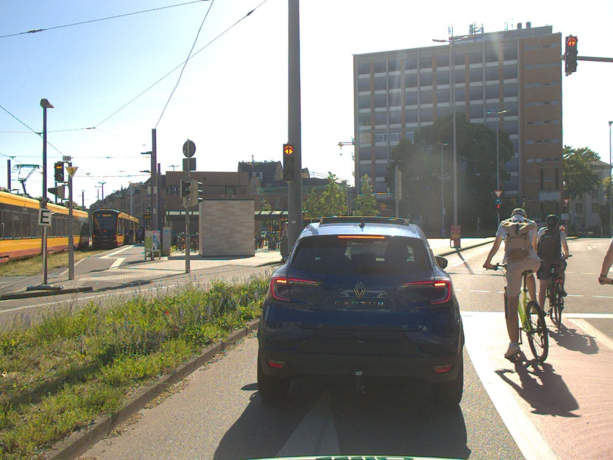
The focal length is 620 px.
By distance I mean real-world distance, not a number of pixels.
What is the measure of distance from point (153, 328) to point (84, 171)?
13.2 m

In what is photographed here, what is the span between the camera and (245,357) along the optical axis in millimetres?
7394

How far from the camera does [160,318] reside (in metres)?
8.45

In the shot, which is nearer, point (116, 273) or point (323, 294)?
point (323, 294)

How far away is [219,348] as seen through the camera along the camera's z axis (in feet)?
24.3

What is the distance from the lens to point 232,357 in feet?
24.6

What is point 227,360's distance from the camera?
7.19 metres

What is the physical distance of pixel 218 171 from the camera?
70.0 metres

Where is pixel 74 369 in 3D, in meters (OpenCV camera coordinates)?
(-2.18, 1.25, 5.92)

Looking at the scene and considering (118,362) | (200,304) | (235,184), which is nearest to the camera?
(118,362)

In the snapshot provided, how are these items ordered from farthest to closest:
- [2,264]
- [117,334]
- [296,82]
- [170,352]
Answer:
1. [2,264]
2. [296,82]
3. [117,334]
4. [170,352]

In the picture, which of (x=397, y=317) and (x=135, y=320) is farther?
(x=135, y=320)

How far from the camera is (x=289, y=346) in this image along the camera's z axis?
493 cm

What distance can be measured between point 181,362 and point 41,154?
15.0 m

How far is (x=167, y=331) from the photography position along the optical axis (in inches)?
274

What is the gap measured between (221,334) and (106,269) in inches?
674

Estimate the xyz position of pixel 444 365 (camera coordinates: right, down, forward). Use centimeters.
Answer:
(110, 103, 491)

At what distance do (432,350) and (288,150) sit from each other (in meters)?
9.72

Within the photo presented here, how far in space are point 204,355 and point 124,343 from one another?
862 millimetres

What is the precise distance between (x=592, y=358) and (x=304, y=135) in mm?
8530

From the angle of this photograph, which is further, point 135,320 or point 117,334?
point 135,320

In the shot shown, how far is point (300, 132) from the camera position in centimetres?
1441

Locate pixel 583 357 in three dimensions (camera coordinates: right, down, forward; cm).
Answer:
(331, 146, 727)
